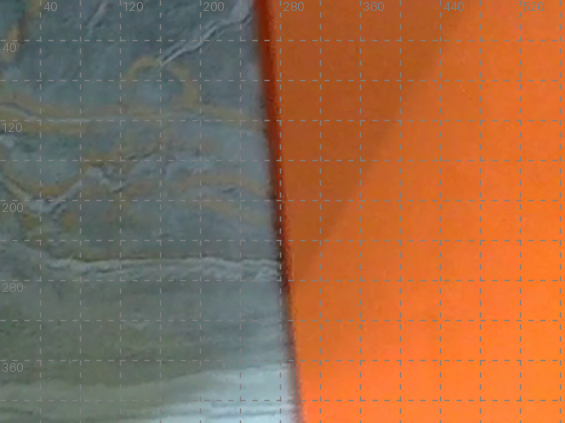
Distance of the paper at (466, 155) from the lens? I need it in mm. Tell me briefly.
About 123 millimetres from the camera.
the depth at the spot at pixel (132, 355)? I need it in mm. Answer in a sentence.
It's roughly 94 millimetres from the lens.
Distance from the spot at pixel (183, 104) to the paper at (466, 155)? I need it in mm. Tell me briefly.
Around 54 millimetres, point to point.
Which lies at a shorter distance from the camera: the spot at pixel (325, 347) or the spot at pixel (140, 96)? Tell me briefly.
Closer: the spot at pixel (140, 96)
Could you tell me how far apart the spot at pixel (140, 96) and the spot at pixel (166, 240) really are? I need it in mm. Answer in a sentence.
I get 18 millimetres.
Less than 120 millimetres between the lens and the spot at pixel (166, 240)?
yes
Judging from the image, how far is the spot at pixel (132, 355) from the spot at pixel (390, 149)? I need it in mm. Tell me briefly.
Looks like 48 millimetres.
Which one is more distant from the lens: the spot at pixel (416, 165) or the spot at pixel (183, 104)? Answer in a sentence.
The spot at pixel (416, 165) is farther.
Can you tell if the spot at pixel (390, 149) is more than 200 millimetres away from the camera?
no
